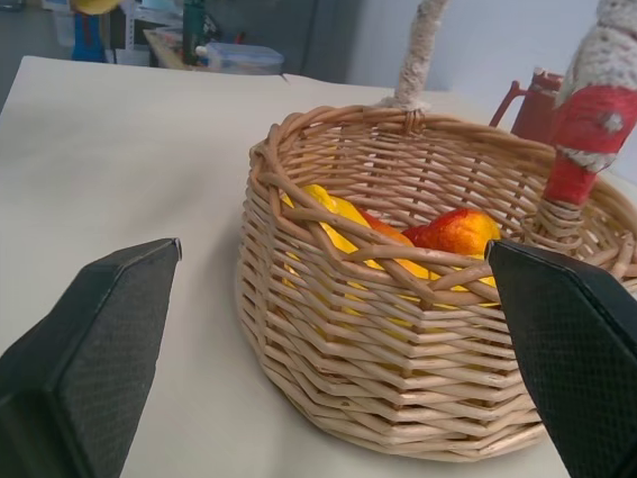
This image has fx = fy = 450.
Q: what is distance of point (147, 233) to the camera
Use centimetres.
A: approximately 31.4 cm
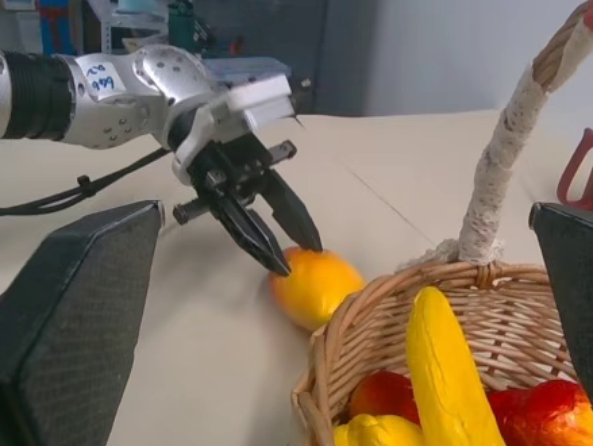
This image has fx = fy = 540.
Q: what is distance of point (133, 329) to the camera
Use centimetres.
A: approximately 8.9 cm
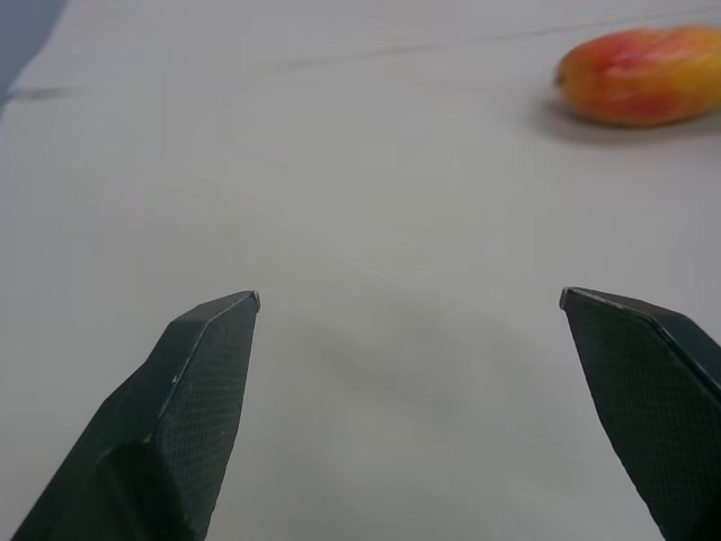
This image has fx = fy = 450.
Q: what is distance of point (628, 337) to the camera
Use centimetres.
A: approximately 7.7 cm
